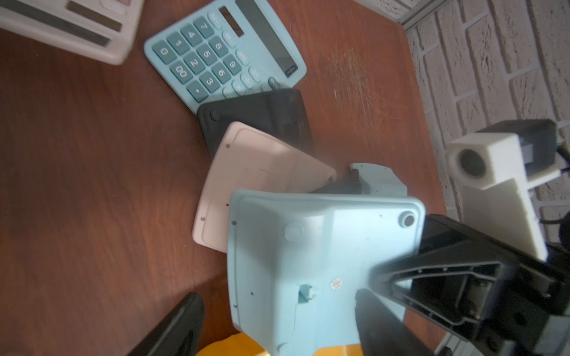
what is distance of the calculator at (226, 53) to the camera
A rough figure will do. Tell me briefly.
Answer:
22cm, roughly.
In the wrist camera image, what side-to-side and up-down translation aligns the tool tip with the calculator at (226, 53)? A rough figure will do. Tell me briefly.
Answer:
6cm to the left and 11cm up.
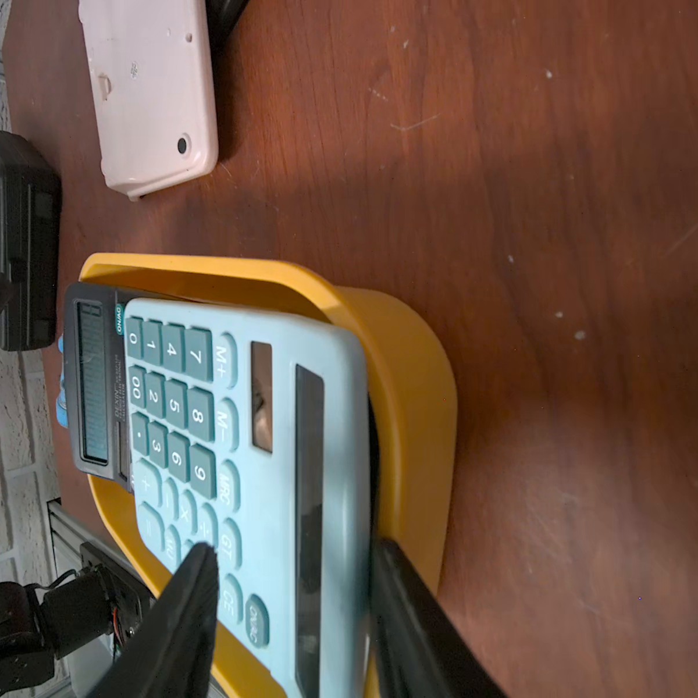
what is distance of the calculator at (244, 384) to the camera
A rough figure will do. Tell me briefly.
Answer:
11cm, roughly.
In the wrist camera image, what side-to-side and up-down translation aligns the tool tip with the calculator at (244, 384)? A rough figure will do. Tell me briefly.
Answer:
2cm to the left and 3cm up.
